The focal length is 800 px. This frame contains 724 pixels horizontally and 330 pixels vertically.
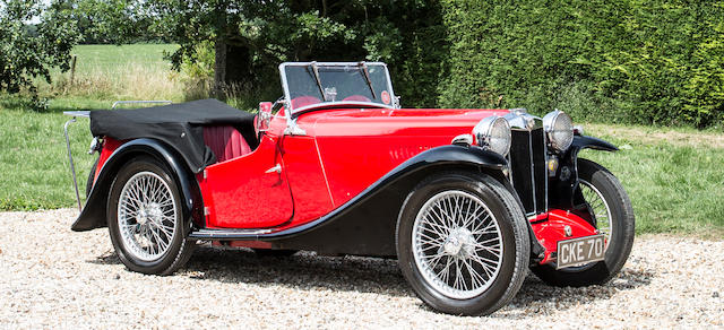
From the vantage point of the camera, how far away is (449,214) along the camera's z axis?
465cm

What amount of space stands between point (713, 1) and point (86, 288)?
31.4ft

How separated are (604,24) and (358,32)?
461 cm

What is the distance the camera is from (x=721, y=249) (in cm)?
614

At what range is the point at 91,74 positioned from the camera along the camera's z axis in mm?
19484

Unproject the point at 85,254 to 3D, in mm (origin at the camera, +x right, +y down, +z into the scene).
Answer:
(-2212, 719, 6406)

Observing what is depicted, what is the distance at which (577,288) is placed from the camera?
5.22 meters

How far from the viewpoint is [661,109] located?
1198 centimetres

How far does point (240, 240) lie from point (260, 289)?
1.34ft

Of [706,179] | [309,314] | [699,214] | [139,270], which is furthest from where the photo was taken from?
[706,179]

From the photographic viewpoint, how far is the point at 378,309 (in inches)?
180

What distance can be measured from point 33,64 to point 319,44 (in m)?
5.70

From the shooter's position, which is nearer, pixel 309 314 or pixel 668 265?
pixel 309 314

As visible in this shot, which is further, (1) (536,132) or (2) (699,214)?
(2) (699,214)

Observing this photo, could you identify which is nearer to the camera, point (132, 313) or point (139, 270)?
point (132, 313)

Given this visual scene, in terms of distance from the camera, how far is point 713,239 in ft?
21.6

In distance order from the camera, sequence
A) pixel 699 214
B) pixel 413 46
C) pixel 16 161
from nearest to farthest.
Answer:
1. pixel 699 214
2. pixel 16 161
3. pixel 413 46

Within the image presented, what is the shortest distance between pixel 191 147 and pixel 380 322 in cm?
207

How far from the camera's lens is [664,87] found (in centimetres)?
1183

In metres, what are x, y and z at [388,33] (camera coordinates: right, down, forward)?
(0.48, -2.40, 14.57)

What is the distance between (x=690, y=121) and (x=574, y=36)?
2187 mm

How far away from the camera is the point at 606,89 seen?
40.9 feet

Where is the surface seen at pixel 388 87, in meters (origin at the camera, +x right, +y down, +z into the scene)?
(0.20, -0.58, 6.02)
